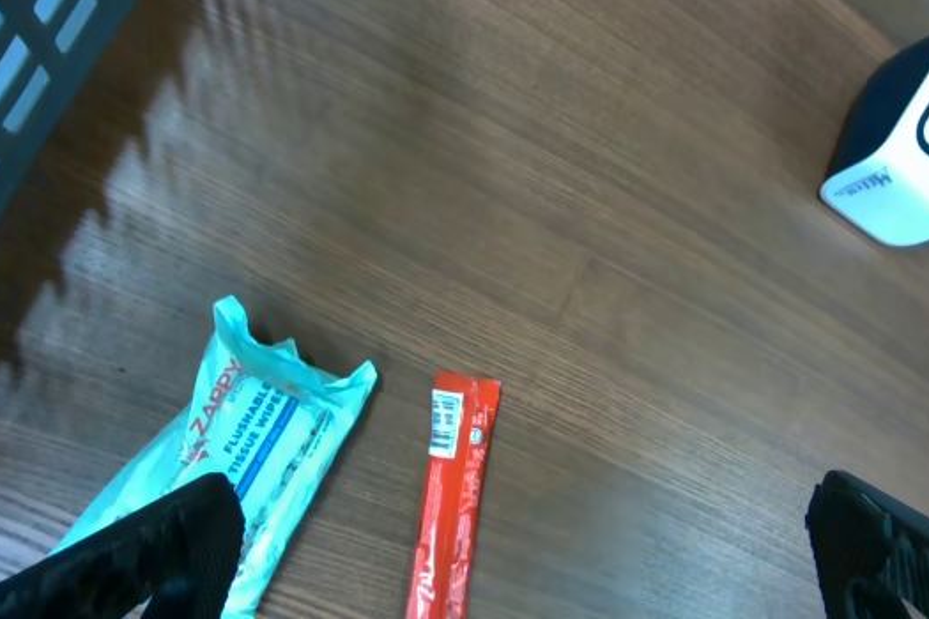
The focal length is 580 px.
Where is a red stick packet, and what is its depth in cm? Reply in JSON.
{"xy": [466, 397], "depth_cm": 29.6}
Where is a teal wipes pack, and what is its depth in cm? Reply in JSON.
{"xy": [262, 427], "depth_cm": 24.1}
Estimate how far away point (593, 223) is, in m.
0.34
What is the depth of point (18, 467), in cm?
23.9
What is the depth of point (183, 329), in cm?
26.4
